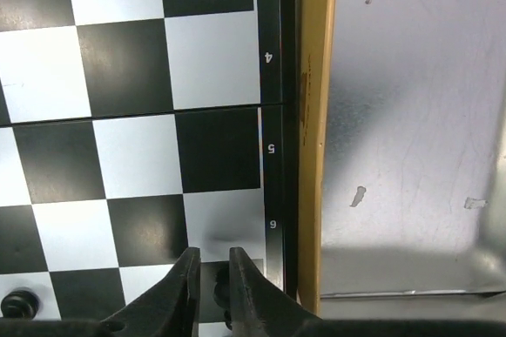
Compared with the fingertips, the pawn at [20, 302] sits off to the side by 8.6 cm to the left.
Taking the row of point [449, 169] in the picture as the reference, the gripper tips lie below it.
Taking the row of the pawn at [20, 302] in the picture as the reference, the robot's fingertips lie above it.
